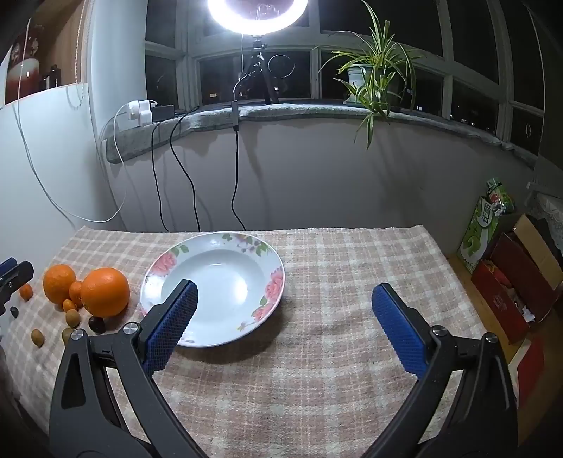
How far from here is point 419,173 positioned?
0.474 metres

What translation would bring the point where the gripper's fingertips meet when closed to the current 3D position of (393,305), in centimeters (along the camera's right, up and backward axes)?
(4.9, -0.1, 4.5)

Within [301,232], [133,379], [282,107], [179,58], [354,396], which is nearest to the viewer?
[133,379]

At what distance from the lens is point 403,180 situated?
1.605ft

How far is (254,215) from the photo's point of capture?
55.8 centimetres

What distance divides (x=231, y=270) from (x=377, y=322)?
193 millimetres

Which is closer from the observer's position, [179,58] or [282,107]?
[282,107]

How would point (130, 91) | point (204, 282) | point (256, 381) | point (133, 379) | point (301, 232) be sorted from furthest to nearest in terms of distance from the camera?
point (130, 91), point (301, 232), point (204, 282), point (256, 381), point (133, 379)

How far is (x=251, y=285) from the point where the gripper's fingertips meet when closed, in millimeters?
134

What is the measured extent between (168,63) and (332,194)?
1091 mm

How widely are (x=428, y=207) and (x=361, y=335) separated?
49.7 centimetres

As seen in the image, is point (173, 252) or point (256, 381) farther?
point (173, 252)

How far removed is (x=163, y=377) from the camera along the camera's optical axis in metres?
0.150

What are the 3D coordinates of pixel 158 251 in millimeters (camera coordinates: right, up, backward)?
(-213, -48, -322)

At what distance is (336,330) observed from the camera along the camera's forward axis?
0.674 ft

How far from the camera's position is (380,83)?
0.301 metres

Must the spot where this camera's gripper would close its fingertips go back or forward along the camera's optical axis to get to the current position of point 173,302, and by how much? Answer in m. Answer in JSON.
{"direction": "back", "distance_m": 0.045}

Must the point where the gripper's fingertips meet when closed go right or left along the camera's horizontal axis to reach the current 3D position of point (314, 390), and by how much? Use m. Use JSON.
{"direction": "right", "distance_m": 0.026}

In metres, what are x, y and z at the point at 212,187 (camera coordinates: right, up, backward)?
(-0.177, 0.089, -0.518)

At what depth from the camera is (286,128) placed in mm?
437

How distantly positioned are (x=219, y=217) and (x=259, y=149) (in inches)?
8.46

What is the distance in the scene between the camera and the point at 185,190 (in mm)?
523

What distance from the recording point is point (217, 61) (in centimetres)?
92.8

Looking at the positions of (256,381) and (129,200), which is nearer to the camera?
(256,381)

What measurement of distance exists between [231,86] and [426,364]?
1342 millimetres

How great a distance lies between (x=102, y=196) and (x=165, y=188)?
23.8 cm

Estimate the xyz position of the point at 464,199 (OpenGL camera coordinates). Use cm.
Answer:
(56.5, 7.3, -49.9)
